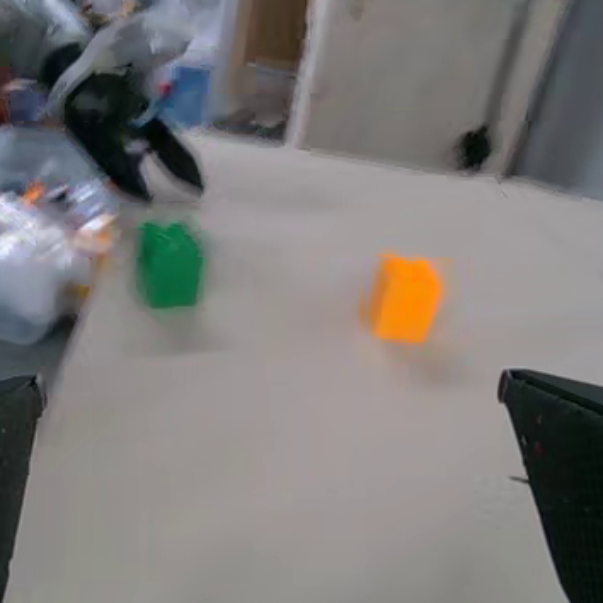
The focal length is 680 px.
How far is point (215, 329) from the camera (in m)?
0.365
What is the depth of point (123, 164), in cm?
47.3
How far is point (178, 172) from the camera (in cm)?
53.2
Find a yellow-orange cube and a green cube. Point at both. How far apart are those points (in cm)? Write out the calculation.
Yellow-orange cube: at (406, 297), depth: about 37.3 cm
Green cube: at (166, 264), depth: about 36.3 cm
Offset across the image: about 13.3 cm
Depth offset = 37.3 - 36.3 = 1.0 cm
Distance = sqrt(offset across the image^2 + depth offset^2) = sqrt(13.3^2 + 1.0^2) = 13.3 cm
